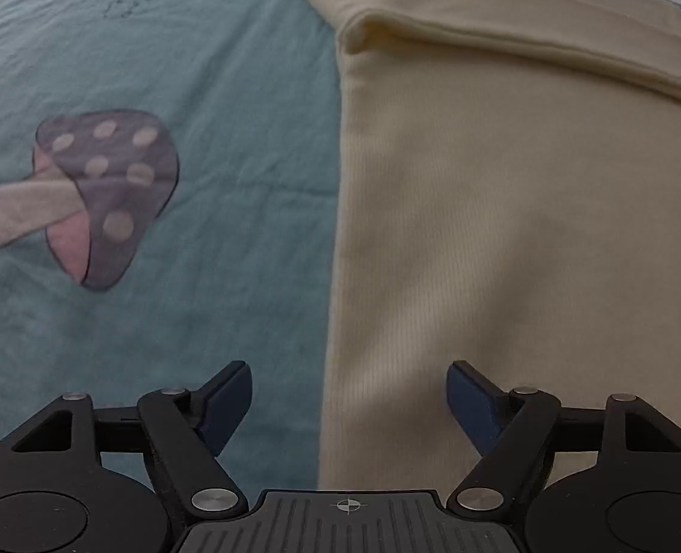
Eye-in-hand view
How far off is the teal mushroom-print bedsheet near (x=105, y=345) from whoever took this picture? Answer in a sentence.
The estimated depth of the teal mushroom-print bedsheet near (x=105, y=345) from the camera is 17.3cm.
How far off is the spot at (x=342, y=77) from whoever took this picture? Answer in a sentence.
The estimated depth of the spot at (x=342, y=77) from the camera is 24.1cm.
How far off is the spot at (x=139, y=229) from whoever took this picture? Answer in a sentence.
The estimated depth of the spot at (x=139, y=229) from the camera is 20.0cm.
